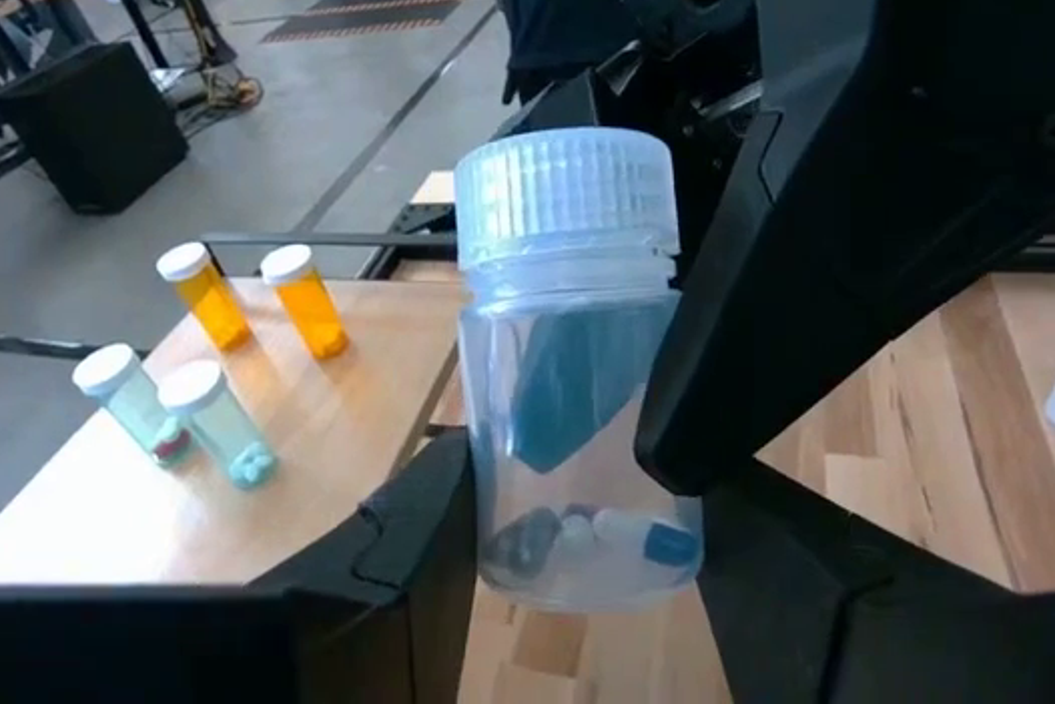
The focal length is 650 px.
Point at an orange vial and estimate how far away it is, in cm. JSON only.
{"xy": [183, 265], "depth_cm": 34.8}
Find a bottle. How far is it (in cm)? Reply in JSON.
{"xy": [590, 540], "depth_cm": 8.7}
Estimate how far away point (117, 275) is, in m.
2.563
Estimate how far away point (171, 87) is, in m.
3.767
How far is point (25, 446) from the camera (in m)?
1.911
